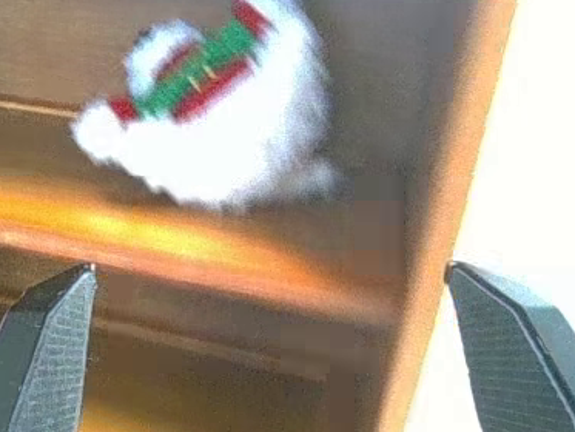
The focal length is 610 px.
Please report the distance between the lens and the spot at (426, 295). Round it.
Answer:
~24 centimeters
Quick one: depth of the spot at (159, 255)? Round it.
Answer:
~27 centimeters
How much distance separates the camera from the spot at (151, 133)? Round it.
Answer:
~31 centimeters
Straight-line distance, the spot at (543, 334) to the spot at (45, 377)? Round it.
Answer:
~7 centimeters
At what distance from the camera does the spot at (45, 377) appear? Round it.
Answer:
~8 centimeters
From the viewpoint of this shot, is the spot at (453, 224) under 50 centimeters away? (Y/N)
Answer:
Y
